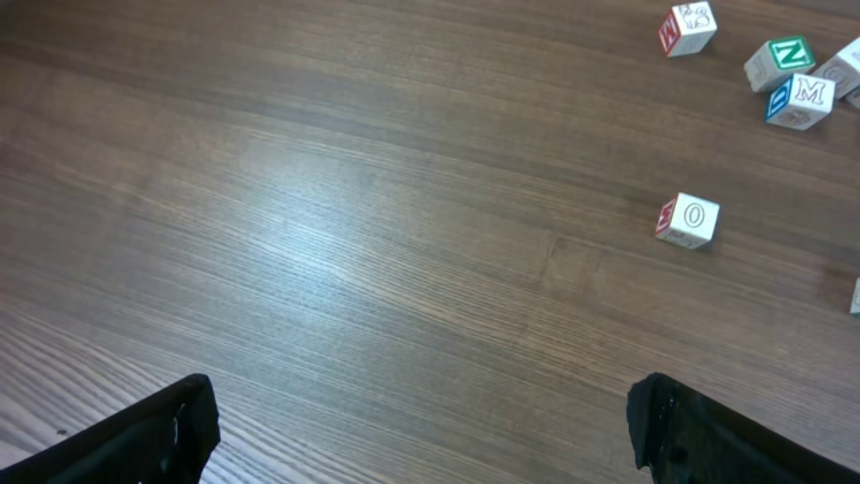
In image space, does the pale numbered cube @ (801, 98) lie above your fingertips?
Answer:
Yes.
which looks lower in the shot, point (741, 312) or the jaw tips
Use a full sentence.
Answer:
The jaw tips are lower in the shot.
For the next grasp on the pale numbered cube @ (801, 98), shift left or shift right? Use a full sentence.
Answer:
The side of the gripper that the pale numbered cube @ (801, 98) is on is the right.
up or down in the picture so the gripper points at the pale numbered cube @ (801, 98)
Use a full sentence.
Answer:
In the camera picture, the jaws need to travel toward the pale numbered cube @ (801, 98) by going up.
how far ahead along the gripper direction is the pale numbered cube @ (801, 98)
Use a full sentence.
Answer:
The approach-axis offset between the TCP and the pale numbered cube @ (801, 98) is 287 mm.
